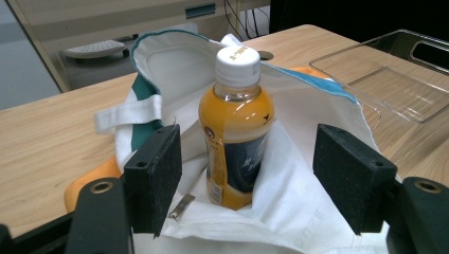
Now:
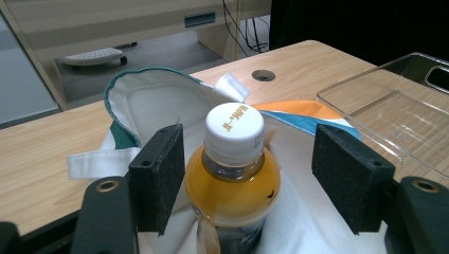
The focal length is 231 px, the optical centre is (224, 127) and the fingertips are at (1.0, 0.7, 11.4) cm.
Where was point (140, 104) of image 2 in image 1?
[157, 66]
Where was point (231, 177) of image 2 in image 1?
[235, 100]
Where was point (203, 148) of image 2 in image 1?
[213, 85]
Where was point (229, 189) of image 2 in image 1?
[234, 109]
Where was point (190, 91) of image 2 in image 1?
[199, 54]
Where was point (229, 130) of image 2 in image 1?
[234, 60]
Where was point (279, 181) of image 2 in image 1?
[273, 109]
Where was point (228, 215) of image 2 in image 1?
[233, 129]
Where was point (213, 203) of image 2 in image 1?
[222, 122]
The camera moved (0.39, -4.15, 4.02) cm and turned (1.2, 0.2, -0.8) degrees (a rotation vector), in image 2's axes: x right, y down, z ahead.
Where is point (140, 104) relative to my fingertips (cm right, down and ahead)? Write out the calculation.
In image 1: (157, 66)
Lens distortion: small
With the camera's turn undone = (157, 66) rotated by (-1.2, -0.2, 0.8) degrees = (157, 70)
Parallax in y = 70 − 104 = -34 px
Pixels from centre = 70 − 127 = -57 px
Depth = (focal length × move down − pixels from centre × move ahead) / parallax = (231 × (-4.15) − (-57) × 4.02) / (-34) = (-958.65 − (-229.14)) / (-34) = -729.51 / (-34) = 21.5 cm
Right of the camera = (x − centre x) × depth / focal length = (140 − 224) × 21.5 / 231 = -7.8 cm
Down from the camera = (y − centre y) × depth / focal length = (104 − 127) × 21.5 / 231 = -2.1 cm
From the fingertips = (right, down, depth) − fingertips = (-7.8, -2.1, 21.5) − (1.0, 0.7, 11.4) = (-8.8, -2.8, 10.1) cm
Would closing now pinch that exact spot? no
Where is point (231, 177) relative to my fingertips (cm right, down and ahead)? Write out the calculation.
In image 1: (235, 100)
Lens distortion: small
With the camera's turn undone = (235, 100) rotated by (-1.2, -0.2, 0.8) degrees = (235, 105)
Parallax in y = 105 − 177 = -72 px
Pixels from centre = 105 − 127 = -22 px
Depth = (focal length × move down − pixels from centre × move ahead) / parallax = (231 × (-4.15) − (-22) × 4.02) / (-72) = (-958.65 − (-88.44)) / (-72) = -870.21 / (-72) = 12.1 cm
Right of the camera = (x − centre x) × depth / focal length = (231 − 224) × 12.1 / 231 = 0.4 cm
Down from the camera = (y − centre y) × depth / focal length = (177 − 127) × 12.1 / 231 = 2.6 cm
From the fingertips = (right, down, depth) − fingertips = (0.4, 2.6, 12.1) − (1.0, 0.7, 11.4) = (-0.6, 1.9, 0.7) cm
Would closing now pinch that exact spot? no
